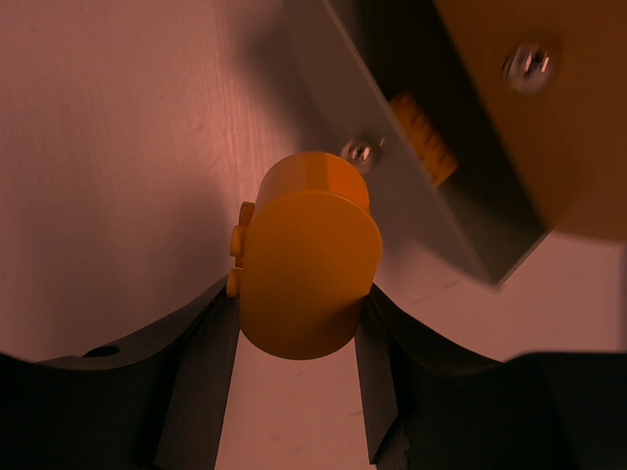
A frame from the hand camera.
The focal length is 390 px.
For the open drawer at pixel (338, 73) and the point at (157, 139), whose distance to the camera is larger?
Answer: The point at (157, 139)
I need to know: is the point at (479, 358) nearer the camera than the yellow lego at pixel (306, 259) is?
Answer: Yes
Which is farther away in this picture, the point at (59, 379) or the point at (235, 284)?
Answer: The point at (235, 284)
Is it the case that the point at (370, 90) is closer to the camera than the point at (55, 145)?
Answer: Yes
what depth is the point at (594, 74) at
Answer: 15.2 centimetres
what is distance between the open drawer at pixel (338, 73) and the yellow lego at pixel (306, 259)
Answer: 12.8 centimetres
